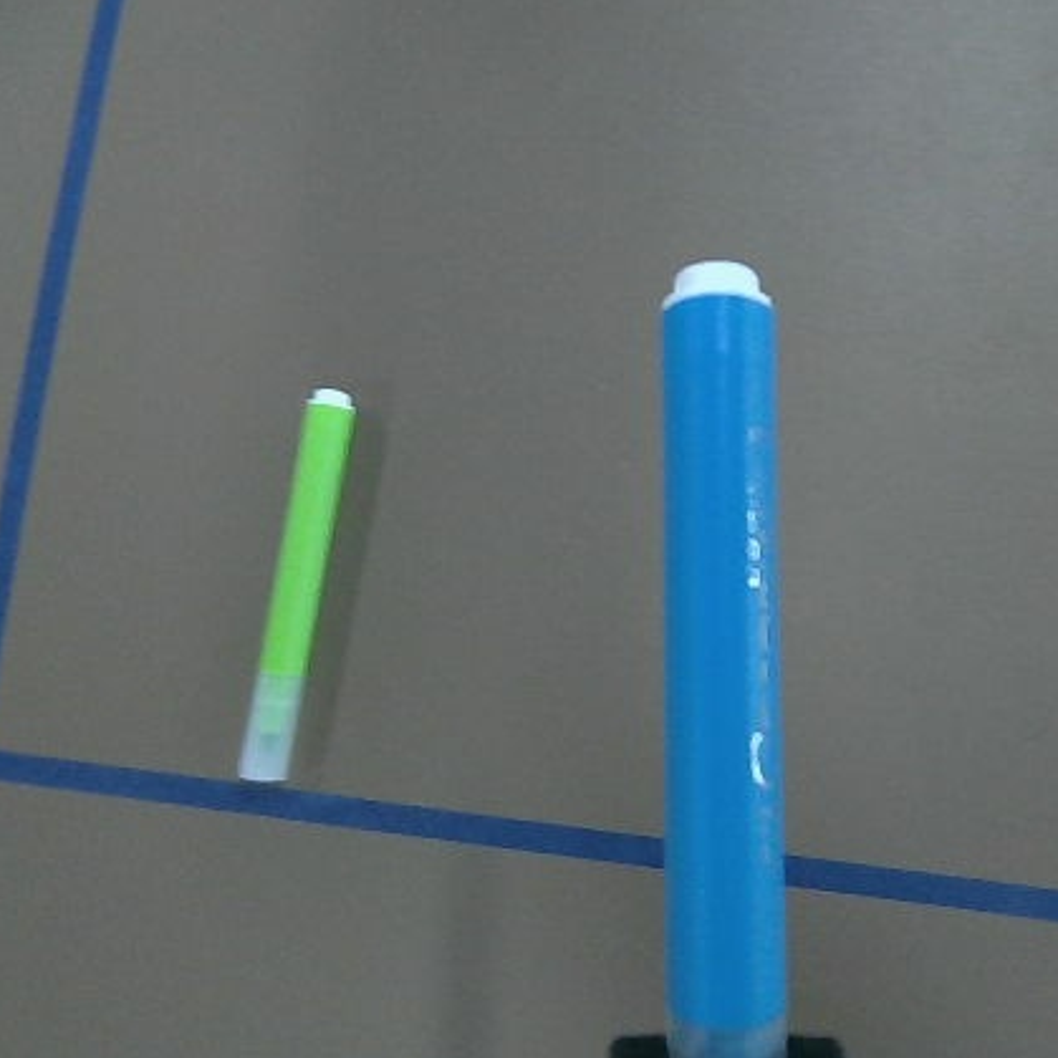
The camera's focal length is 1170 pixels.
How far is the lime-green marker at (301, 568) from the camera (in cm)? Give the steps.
Physical span ≈ 13.4 cm
Edges: (262, 781), (335, 391)
Apparent span = √((335 − 262)² + (781 − 391)²) = 397 px
Distance from the camera = focal length × physical span ÷ apparent span = 1170 × 13.4 ÷ 397 = 39.5 cm
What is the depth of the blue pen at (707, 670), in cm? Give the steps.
Physical span ≈ 1.4 cm
Edges: (666, 671), (777, 669)
Apparent span = √((777 − 666)² + (671 − 669)²) = 111 px
Distance from the camera = focal length × physical span ÷ apparent span = 1170 × 1.4 ÷ 111 = 14.8 cm
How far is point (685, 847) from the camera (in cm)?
14.7
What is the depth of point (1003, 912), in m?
0.373
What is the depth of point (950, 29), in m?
0.412
